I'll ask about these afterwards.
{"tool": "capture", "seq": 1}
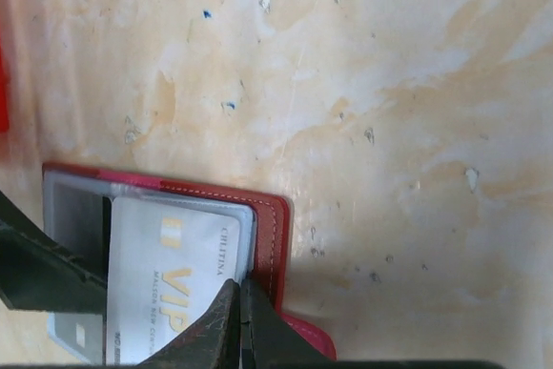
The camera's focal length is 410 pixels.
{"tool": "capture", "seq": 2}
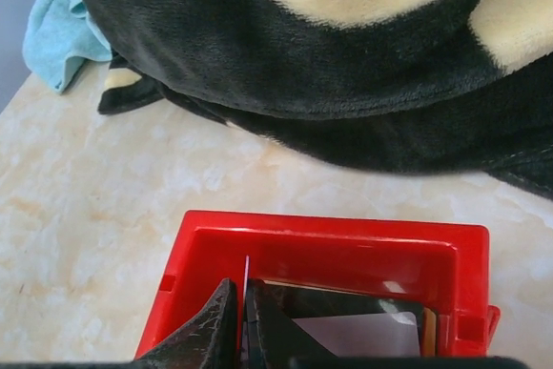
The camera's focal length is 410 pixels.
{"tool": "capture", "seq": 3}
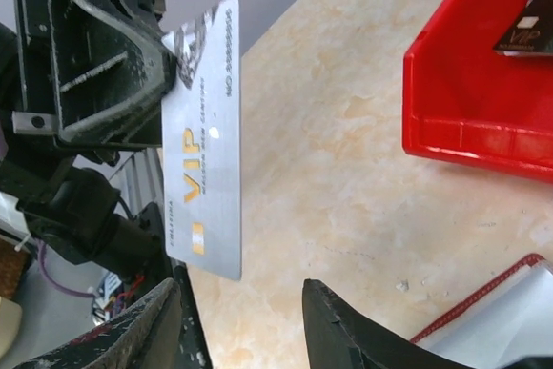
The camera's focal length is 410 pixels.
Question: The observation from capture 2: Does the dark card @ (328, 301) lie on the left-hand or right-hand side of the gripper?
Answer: right

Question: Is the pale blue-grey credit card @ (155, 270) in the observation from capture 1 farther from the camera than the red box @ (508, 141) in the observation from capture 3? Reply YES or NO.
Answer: NO

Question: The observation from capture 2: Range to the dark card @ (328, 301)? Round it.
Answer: 0.20 metres

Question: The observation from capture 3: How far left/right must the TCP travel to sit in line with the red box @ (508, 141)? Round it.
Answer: right by 0.15 metres

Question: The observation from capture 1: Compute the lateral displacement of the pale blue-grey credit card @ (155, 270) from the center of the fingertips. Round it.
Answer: left by 0.03 metres

